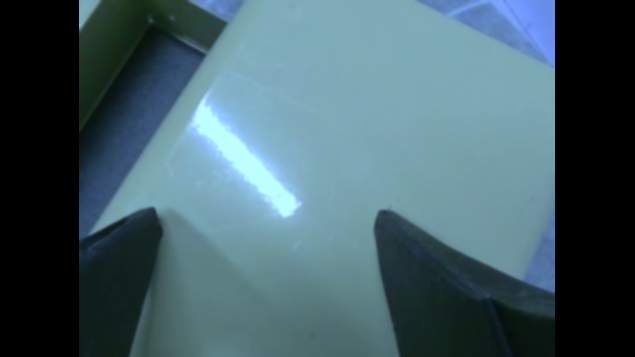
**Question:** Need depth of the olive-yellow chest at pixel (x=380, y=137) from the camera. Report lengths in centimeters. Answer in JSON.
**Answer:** {"value_cm": 15.7}

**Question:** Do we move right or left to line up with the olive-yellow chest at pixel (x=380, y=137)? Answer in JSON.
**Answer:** {"value": "right"}

